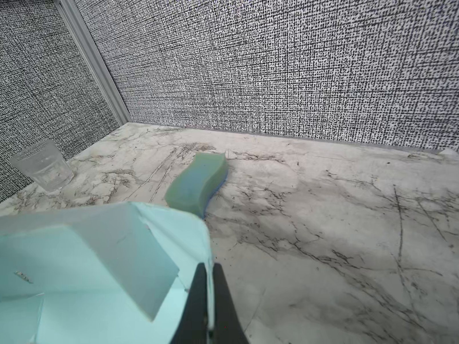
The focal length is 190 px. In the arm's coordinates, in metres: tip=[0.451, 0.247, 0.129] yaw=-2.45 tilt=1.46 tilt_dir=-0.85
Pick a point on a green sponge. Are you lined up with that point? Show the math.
Green sponge: pixel (197, 184)
Spot straight below the gripper: below the image
Offset right in the image ≈ -0.039 m
Offset up in the image ≈ 0.171 m
Image right, in the arm's axes = (cos(yaw), sin(yaw)) = (cos(-2.45), sin(-2.45)) = (-0.770, -0.638)
Image up, in the arm's axes = (-sin(yaw), cos(yaw)) = (0.638, -0.770)
Move = offset right × image right + offset up × image up = -0.039 × (-0.770, -0.638) + 0.171 × (0.638, -0.770) = (0.139, -0.107) m
New position = tip + move = (0.451, 0.247) + (0.139, -0.107) = (0.590, 0.140) m
Length of the move = √(0.139² + (-0.107)²) = 0.175 m
Lined up (within 0.02 m)? 0.175 ≥ 0.02, so no
